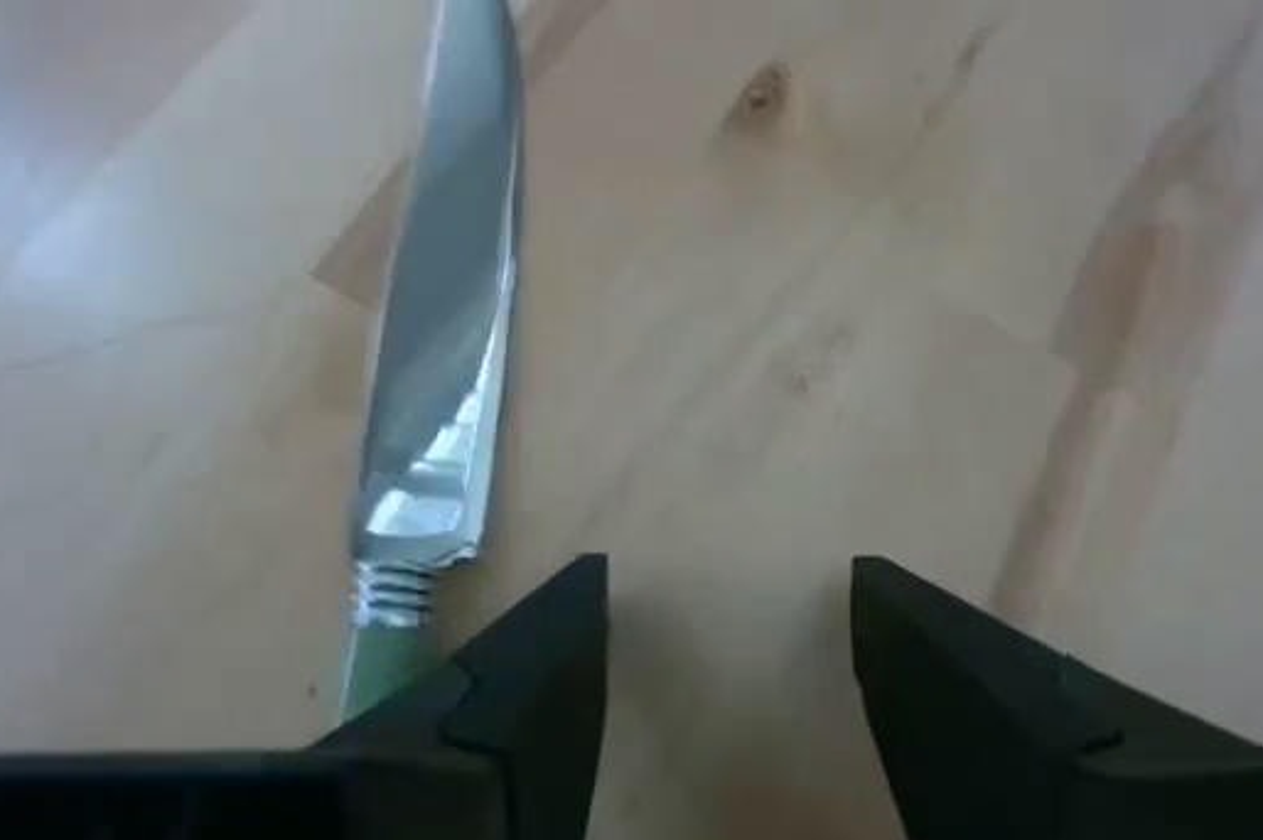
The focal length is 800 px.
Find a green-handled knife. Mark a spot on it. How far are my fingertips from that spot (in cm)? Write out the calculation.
Where the fingertips would meet: at (734, 589), depth ~ 11.0 cm
Green-handled knife: at (438, 404), depth ~ 11.8 cm
Forward = object depth - fingertip depth = 11.8 - 11.0 = 0.8 cm
Right of the fingertips ~ -4.3 cm
Down from the fingertips ~ -2.6 cm
Straight-line distance = sqrt(forward**2 + right**2 + down**2) = sqrt(0.8**2 + (-4.3)**2 + (-2.6)**2) = 5.1 cm
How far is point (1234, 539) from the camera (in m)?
0.115
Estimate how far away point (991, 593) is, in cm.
11.3
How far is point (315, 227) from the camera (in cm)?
13.1
